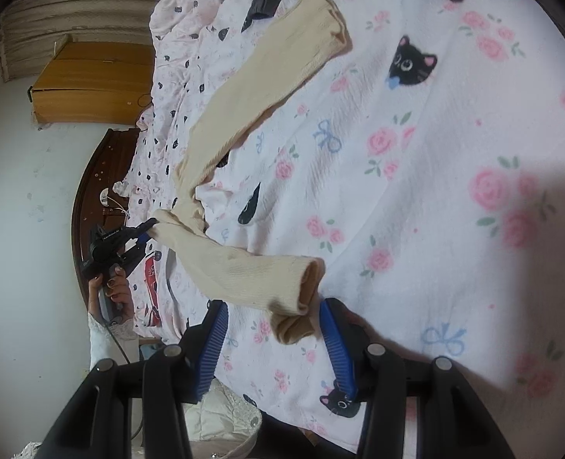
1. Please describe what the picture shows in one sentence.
A black gripper is open near a beige garment spread on a white sheet patterned with pink roses, blue bows and black cats, while a person's hand holds another black device at the left.
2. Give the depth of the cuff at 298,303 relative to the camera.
13.0 cm
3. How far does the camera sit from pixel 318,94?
13.3 cm
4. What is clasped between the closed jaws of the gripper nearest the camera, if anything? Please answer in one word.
Nothing
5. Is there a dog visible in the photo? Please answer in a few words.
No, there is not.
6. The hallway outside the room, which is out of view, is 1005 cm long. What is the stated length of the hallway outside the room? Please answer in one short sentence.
The hallway is 1005 cm long.
